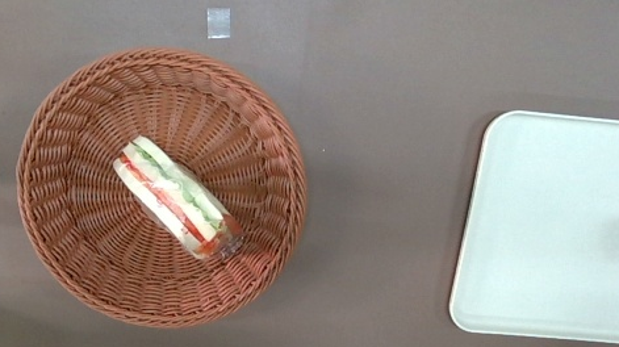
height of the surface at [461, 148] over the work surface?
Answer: ~0.0 cm
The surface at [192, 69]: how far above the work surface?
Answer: ~5.0 cm
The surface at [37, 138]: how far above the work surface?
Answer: ~5.8 cm
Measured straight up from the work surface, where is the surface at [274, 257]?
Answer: ~5.5 cm
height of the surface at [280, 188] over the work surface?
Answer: ~4.0 cm
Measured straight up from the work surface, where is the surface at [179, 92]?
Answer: ~1.5 cm
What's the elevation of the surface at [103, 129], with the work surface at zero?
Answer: ~1.6 cm
